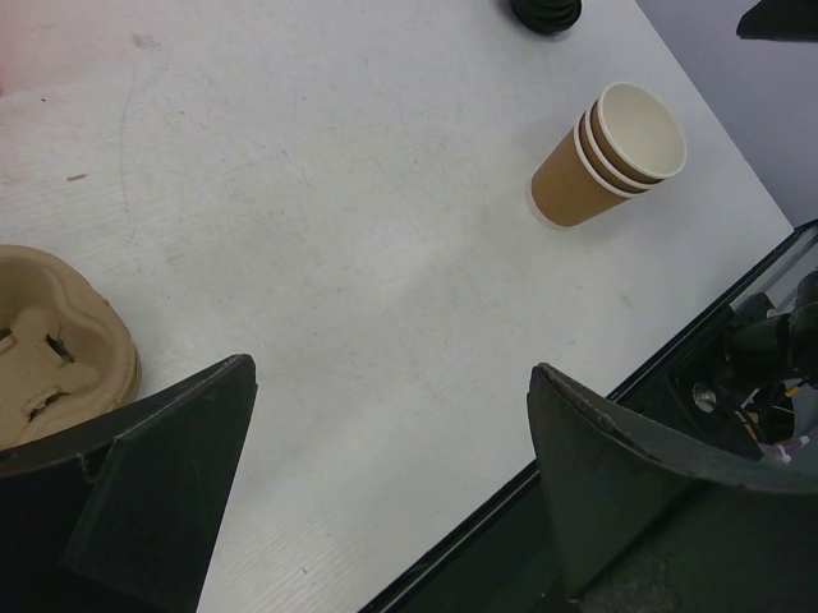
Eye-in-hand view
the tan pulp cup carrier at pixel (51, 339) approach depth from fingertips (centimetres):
7.9
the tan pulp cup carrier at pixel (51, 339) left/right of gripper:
left
